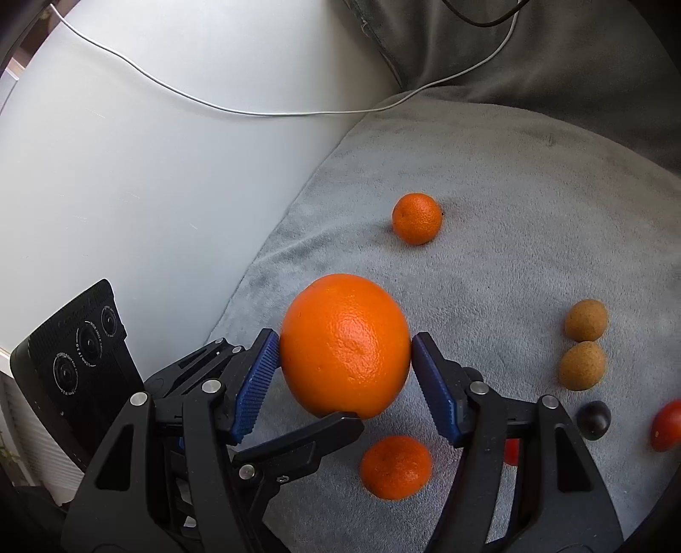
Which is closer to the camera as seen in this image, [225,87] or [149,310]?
[225,87]

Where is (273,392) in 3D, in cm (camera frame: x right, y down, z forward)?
(-5.7, 10.3, 19.6)

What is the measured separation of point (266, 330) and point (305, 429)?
4.7cm

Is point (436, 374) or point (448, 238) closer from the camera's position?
point (436, 374)

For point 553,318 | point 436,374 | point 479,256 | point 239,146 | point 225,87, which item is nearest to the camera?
point 436,374

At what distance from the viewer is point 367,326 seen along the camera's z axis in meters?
0.10

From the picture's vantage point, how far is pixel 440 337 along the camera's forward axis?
5.92 inches

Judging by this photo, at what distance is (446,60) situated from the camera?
0.688 feet

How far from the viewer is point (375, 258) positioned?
200 mm

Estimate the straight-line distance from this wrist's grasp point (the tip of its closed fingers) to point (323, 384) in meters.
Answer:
0.04

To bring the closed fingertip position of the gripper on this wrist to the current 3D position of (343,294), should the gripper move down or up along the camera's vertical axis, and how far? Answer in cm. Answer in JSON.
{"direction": "up", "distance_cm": 2.5}

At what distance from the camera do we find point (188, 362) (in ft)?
0.51

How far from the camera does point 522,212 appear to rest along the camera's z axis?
148mm

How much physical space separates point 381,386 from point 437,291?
0.09m

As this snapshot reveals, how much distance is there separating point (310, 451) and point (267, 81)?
300 mm

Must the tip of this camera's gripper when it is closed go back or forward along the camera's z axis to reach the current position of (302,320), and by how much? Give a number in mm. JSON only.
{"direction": "back", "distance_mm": 21}

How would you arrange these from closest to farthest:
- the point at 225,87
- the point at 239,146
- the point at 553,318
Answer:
the point at 553,318, the point at 225,87, the point at 239,146

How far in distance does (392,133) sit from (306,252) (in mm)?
157

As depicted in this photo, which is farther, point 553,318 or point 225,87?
point 225,87

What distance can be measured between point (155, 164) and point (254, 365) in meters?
0.21

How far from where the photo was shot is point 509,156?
16.7 centimetres

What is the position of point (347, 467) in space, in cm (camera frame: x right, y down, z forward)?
(0.4, 13.3, 13.8)

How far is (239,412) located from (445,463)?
0.12 metres

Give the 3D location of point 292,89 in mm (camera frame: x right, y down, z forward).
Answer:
(-54, -193, 233)

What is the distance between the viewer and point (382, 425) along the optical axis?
14.2 cm

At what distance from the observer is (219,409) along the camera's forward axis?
66 millimetres

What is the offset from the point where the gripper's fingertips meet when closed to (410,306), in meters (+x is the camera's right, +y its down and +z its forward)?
(0.044, -0.011, 0.041)
